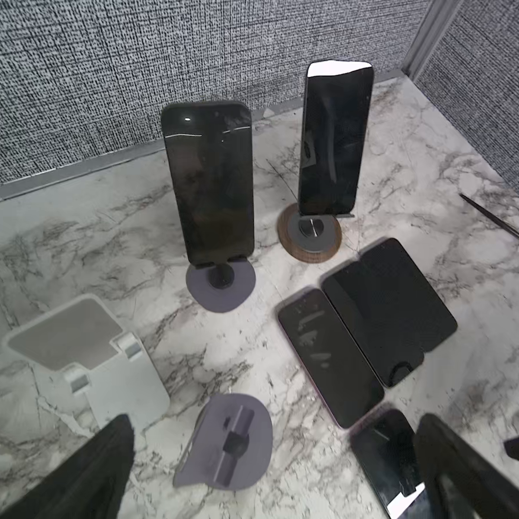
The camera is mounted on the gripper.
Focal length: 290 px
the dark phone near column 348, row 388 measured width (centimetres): 6.8
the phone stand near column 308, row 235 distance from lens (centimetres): 40.4
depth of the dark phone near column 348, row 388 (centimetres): 33.7
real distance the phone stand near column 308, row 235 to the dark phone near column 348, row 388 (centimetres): 18.9
